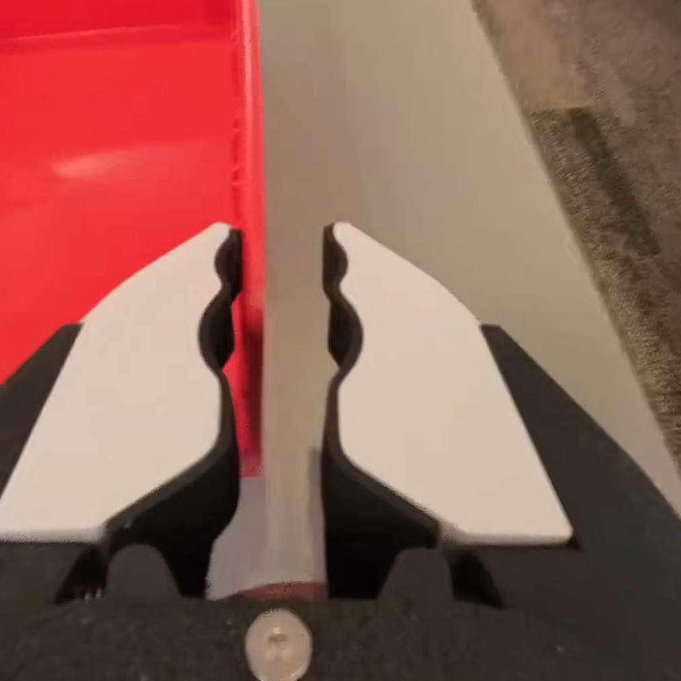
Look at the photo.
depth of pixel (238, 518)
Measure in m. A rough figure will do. 0.20 metres.
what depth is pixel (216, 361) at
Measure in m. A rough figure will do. 0.10 metres.
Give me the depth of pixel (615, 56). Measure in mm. 1356 millimetres.
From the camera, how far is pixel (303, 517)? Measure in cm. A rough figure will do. 20 centimetres.
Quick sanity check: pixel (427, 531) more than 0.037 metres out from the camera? Yes.
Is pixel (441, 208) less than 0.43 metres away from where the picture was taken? Yes.
